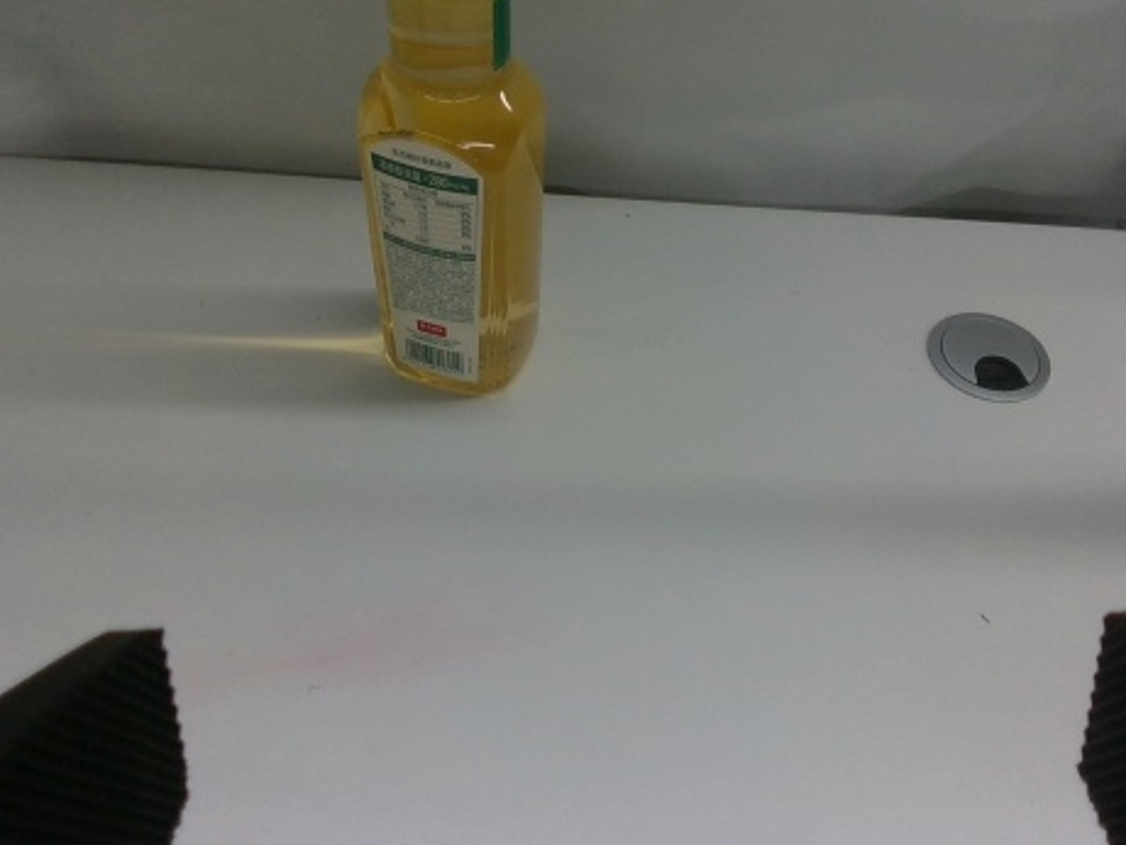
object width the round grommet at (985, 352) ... 5 cm
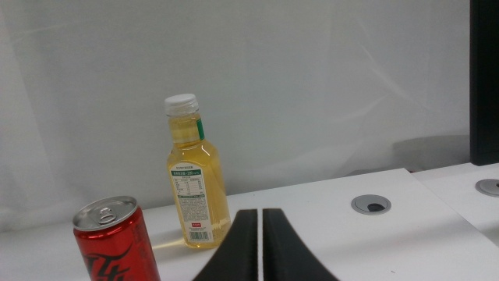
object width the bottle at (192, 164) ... 7 cm
